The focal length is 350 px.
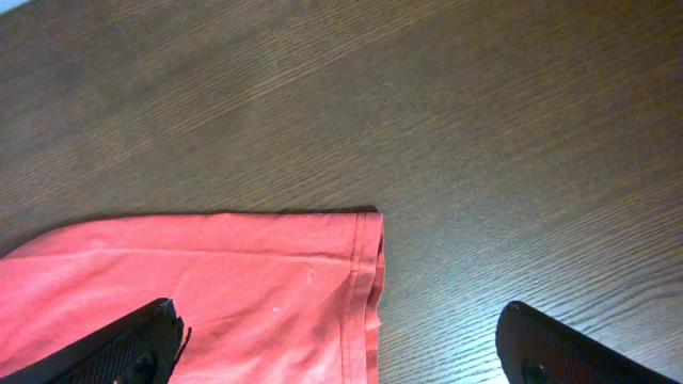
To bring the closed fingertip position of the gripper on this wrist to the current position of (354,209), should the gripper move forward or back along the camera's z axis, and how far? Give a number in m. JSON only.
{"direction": "forward", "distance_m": 0.169}

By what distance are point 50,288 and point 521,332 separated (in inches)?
12.82

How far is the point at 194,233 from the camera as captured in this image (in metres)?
0.264

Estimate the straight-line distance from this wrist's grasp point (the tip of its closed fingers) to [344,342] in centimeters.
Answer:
18.6

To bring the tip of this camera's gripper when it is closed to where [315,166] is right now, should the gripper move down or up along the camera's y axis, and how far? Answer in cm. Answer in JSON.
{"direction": "up", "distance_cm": 5.3}

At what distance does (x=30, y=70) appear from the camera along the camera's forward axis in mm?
269

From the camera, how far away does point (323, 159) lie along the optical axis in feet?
0.867

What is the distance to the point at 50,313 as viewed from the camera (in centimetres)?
26.5

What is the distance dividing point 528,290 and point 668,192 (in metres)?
0.128

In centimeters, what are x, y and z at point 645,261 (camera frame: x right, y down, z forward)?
(23.1, 5.4, 25.8)

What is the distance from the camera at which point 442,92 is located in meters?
0.262

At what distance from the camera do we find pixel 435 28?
26.3 cm

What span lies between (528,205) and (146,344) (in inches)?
10.34

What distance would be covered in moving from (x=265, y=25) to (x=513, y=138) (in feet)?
0.684

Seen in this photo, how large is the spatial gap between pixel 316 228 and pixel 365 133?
0.266 feet

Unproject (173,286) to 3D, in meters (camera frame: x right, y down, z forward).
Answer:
(-0.126, 0.073, 0.264)

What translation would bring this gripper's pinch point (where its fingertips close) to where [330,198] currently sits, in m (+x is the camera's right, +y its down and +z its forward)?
(-0.006, -0.029, 0.169)

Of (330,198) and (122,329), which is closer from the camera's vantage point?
(122,329)

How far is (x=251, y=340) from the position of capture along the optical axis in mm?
265

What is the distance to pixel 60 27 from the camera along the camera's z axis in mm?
268

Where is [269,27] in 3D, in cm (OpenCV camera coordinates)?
(-5.3, -12.6, 26.5)

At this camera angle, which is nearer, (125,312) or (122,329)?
(122,329)

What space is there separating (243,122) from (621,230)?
0.298 m

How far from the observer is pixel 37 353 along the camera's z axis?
0.266 metres
